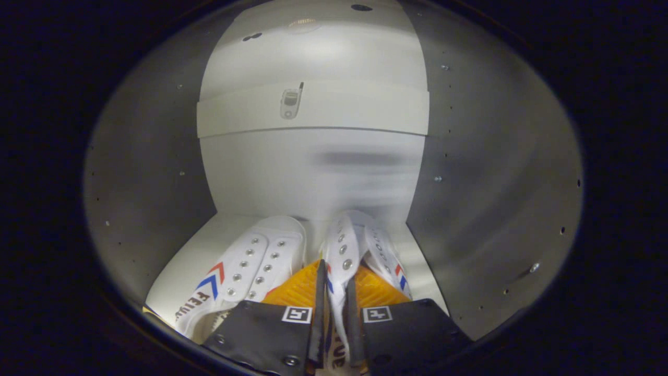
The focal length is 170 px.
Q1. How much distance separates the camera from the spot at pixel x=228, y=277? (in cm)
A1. 11.0 cm.

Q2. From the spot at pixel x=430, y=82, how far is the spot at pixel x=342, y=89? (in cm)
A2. 11.2 cm.

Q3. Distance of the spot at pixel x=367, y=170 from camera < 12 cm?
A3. No.

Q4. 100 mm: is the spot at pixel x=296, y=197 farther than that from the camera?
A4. Yes.

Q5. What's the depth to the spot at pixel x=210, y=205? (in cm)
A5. 25.3 cm.

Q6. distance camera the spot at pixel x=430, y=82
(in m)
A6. 0.140 m.

